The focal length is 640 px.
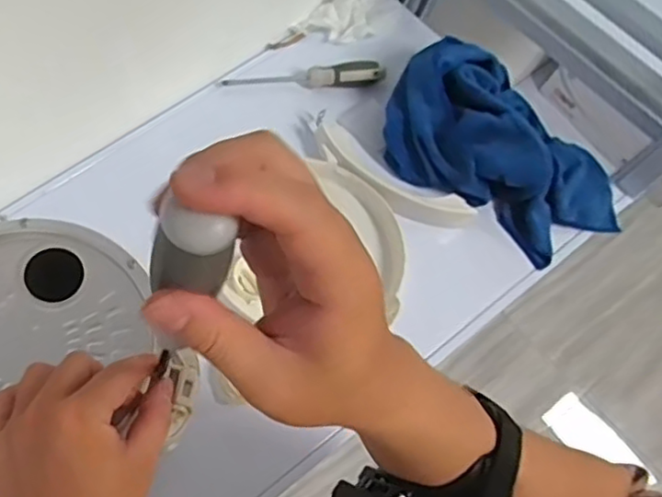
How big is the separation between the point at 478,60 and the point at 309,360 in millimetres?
604

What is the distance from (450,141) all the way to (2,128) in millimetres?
515

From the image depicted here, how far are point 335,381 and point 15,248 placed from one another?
27.7cm

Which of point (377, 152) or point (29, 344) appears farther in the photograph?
point (377, 152)

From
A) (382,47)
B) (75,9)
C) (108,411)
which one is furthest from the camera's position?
(382,47)

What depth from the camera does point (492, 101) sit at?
0.766m

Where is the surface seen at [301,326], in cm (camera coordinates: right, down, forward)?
(-1.4, 3.1, 24.9)

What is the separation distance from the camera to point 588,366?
207.8cm

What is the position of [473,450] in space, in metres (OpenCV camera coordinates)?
(0.066, 0.102, 0.333)

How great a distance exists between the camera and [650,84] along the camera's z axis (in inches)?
31.25

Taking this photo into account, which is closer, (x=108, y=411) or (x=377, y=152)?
(x=108, y=411)

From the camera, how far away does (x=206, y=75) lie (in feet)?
2.535

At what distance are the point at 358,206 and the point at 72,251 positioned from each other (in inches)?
14.47

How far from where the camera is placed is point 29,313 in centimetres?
40.0

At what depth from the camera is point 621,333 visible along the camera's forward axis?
206.8 centimetres

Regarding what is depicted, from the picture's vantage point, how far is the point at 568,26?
824 millimetres

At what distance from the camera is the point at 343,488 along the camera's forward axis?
0.342 m

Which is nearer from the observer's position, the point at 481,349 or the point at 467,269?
the point at 467,269

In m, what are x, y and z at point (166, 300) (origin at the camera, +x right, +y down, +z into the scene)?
(-0.062, 0.020, 0.232)

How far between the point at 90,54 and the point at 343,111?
1.012 ft

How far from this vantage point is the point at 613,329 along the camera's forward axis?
207.6 centimetres

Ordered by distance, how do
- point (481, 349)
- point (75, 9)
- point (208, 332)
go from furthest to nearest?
1. point (481, 349)
2. point (75, 9)
3. point (208, 332)

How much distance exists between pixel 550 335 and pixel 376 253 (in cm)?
131.2
